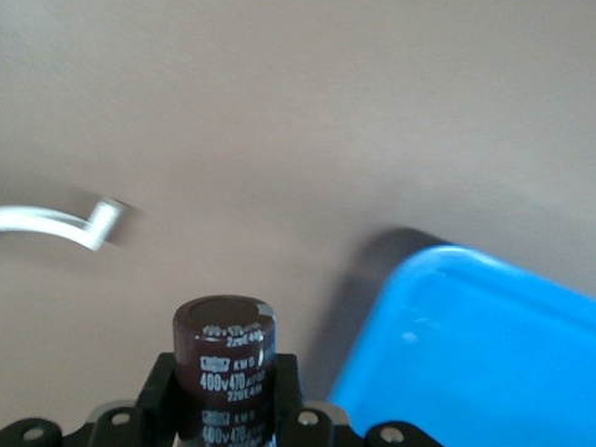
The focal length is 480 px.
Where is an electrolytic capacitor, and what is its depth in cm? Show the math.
Pixel: (222, 375)
Edges: (180, 388), (273, 388)
Size in the image = 273 - 180 = 93 px
True size ~ 2.7 cm
Depth = focal length * true size / size in the image = 480 * 2.7 / 93 = 13.9 cm
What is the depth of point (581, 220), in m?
0.31
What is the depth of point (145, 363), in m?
0.30
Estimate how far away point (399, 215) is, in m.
0.29
